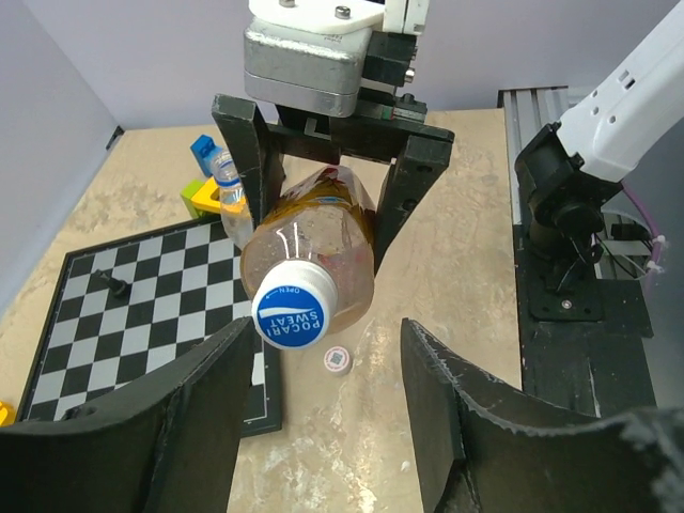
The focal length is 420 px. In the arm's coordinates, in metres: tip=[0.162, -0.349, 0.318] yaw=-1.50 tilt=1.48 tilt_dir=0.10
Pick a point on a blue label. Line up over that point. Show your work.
Blue label: at (291, 314)
Spot straight below the gripper: (325, 328)
Gap right in the image ≈ -0.011 m
Gap up in the image ≈ 0.003 m
Image right, in the arm's axes = (cos(yaw), sin(yaw)) = (cos(-1.50), sin(-1.50)) = (0.071, -0.997)
Image up, in the arm's axes = (-sin(yaw), cos(yaw)) = (0.997, 0.071)
Move = gap right * image right + gap up * image up = -0.011 * (0.071, -0.997) + 0.003 * (0.997, 0.071) = (0.002, 0.011) m
Goal = tip + move = (0.162, -0.349) + (0.002, 0.011) = (0.164, -0.338) m
Length of the move = sqrt(0.002^2 + 0.011^2) = 0.011 m
Already lined up (within 0.02 m)? 0.011 < 0.02, so yes
